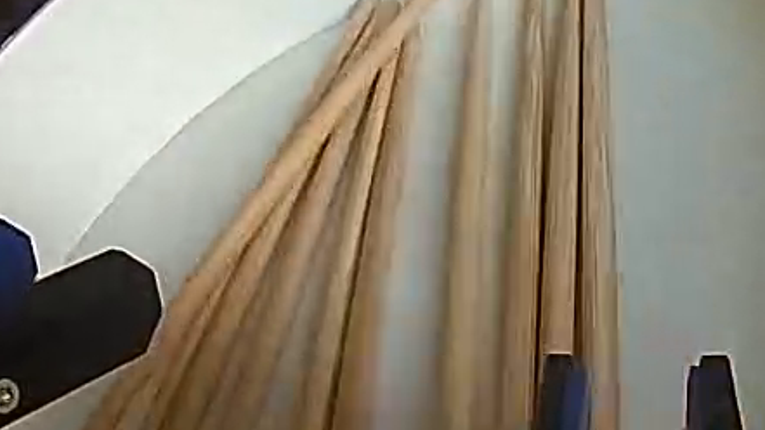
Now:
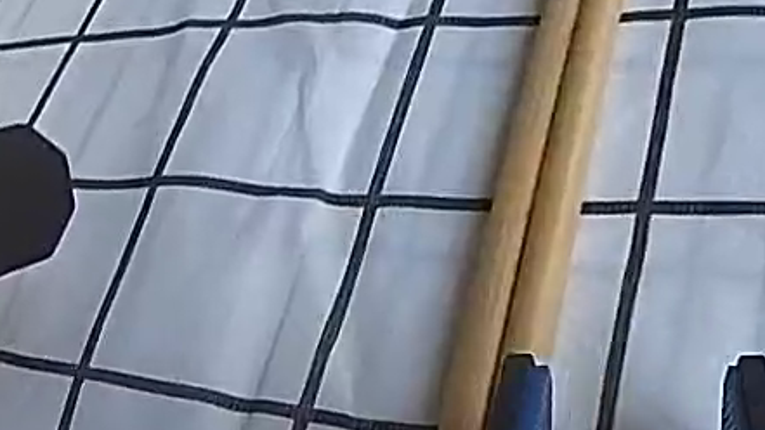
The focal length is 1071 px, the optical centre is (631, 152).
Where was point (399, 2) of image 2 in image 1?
out of view
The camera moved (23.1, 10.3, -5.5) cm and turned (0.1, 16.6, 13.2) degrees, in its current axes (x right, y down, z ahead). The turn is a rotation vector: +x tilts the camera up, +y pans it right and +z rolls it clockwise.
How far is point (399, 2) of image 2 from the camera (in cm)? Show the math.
In image 1: out of view, so can't triangulate
Depth by eye ≈ 20.0 cm
